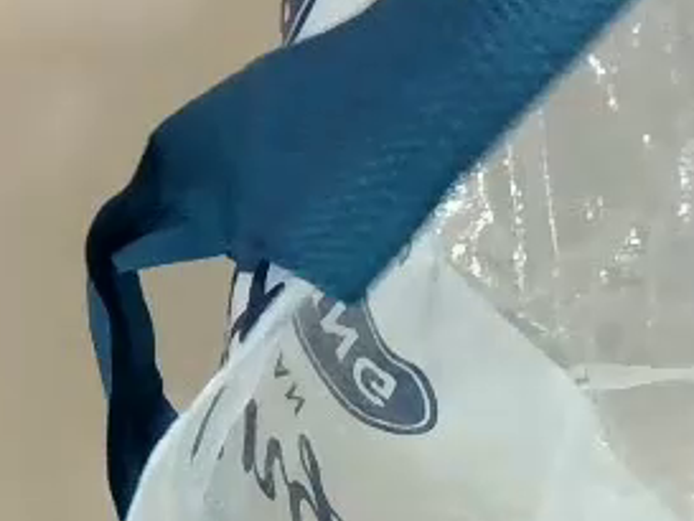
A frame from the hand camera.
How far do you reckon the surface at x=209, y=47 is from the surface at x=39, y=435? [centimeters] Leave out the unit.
16.7
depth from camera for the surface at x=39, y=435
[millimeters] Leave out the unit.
348
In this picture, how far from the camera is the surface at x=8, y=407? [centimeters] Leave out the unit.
34.5
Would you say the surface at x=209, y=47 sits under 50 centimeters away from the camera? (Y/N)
Y
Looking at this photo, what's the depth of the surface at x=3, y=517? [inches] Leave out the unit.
13.8
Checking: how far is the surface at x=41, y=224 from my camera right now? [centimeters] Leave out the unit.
33.6
